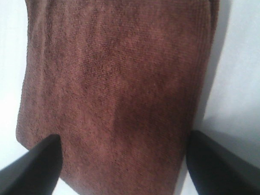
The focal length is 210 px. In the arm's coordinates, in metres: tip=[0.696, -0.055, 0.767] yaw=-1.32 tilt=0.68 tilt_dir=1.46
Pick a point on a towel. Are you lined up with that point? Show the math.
Towel: pixel (115, 92)
Spot straight below the gripper: (136, 141)
Error right in the image ≈ -0.016 m
Error up in the image ≈ 0.029 m
Image right, in the arm's axes = (cos(yaw), sin(yaw)) = (cos(-1.32), sin(-1.32)) = (0.248, -0.969)
Image up, in the arm's axes = (-sin(yaw), cos(yaw)) = (0.969, 0.248)
Move = error right × image right + error up × image up = -0.016 × (0.248, -0.969) + 0.029 × (0.969, 0.248) = (0.024, 0.023) m
Goal = tip + move = (0.696, -0.055) + (0.024, 0.023) = (0.720, -0.032) m
Distance to move = √(0.024² + 0.023²) = 0.033 m
Lined up (within 0.02 m)? 0.033 ≥ 0.02, so no
